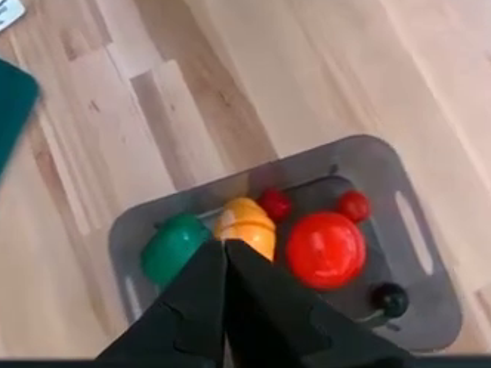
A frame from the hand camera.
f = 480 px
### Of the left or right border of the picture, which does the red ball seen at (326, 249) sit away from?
left

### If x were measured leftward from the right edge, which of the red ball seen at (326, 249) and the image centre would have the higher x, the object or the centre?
the centre

